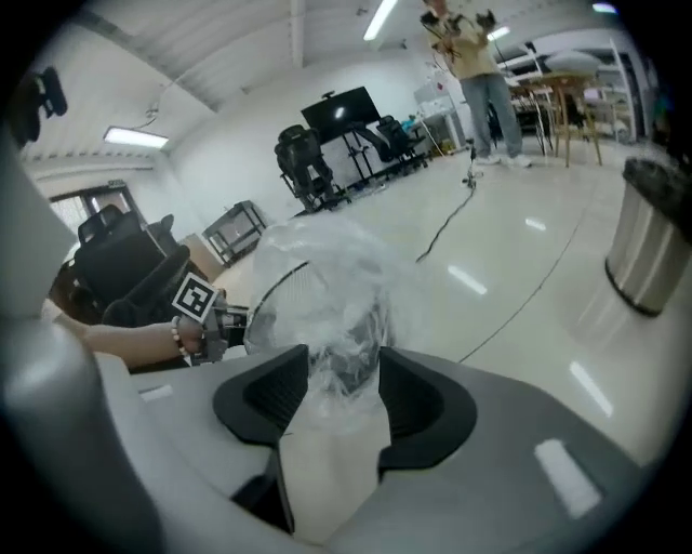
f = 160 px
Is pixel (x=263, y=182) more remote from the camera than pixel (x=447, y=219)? Yes
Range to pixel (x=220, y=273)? 2.84 metres
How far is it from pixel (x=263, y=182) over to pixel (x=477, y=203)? 3.30 metres
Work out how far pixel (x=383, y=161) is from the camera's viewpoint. 2.23 metres
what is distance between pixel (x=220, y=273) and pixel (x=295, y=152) 2.73 metres
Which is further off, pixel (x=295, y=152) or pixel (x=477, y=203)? Pixel (x=295, y=152)
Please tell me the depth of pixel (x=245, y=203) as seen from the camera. 2.56 metres
